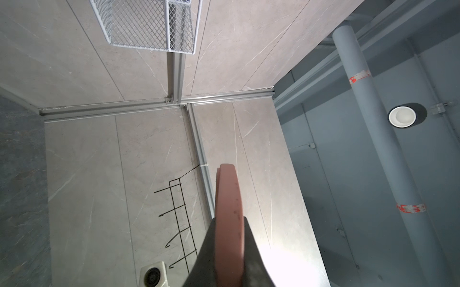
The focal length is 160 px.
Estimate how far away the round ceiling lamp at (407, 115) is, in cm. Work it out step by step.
Physical span ≈ 16.3 cm
Edge pixels: (404, 104), (410, 126)
Apparent span = sqrt((410 - 404)^2 + (126 - 104)^2) = 23 px
Depth = focal length * physical span / apparent span = 160 * 16.3 / 23 = 113.4 cm
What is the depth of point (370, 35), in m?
1.742
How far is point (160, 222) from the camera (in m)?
0.598
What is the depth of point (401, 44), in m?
1.837
